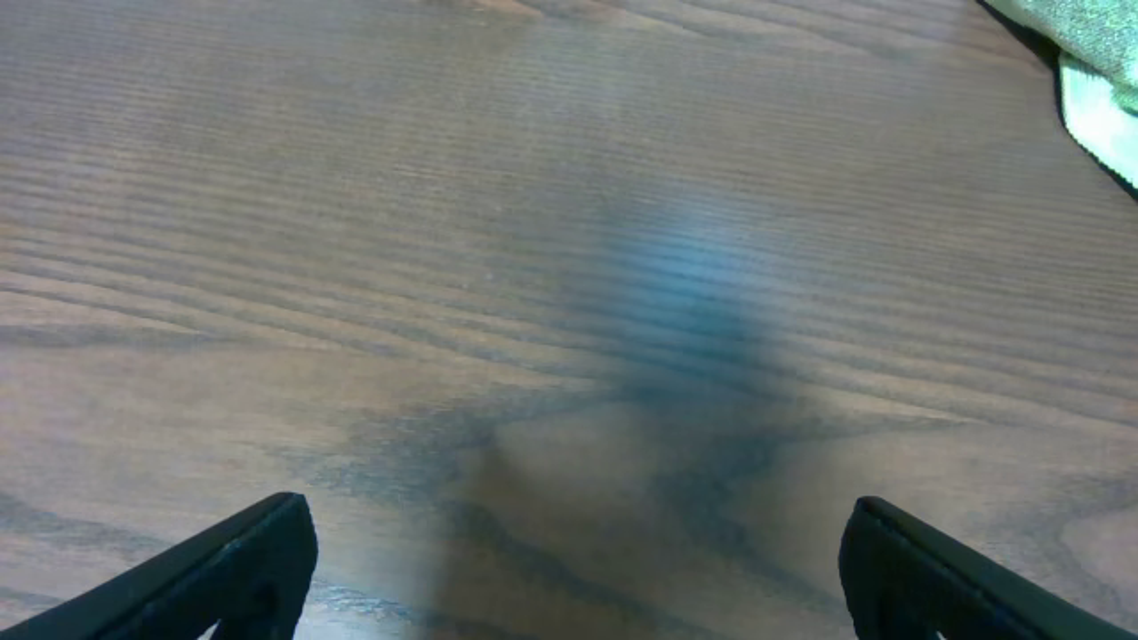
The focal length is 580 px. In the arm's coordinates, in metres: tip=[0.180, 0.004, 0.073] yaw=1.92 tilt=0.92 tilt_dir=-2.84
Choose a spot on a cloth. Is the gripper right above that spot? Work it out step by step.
Cloth: pixel (1105, 72)
Spot straight below the gripper: (551, 562)
Error right in the image ≈ 0.245 m
Error up in the image ≈ 0.206 m
Image right, in the arm's axes = (cos(yaw), sin(yaw)) = (cos(1.92), sin(1.92)) = (-0.342, 0.940)
Image up, in the arm's axes = (-sin(yaw), cos(yaw)) = (-0.940, -0.342)
Move = error right × image right + error up × image up = 0.245 × (-0.342, 0.940) + 0.206 × (-0.940, -0.342) = (-0.277, 0.160) m
Target = tip + move = (0.180, 0.004) + (-0.277, 0.160) = (-0.097, 0.164) m
Length of the move = √((-0.277)² + 0.160²) = 0.320 m
Lined up (within 0.02 m)? 0.320 ≥ 0.02, so no
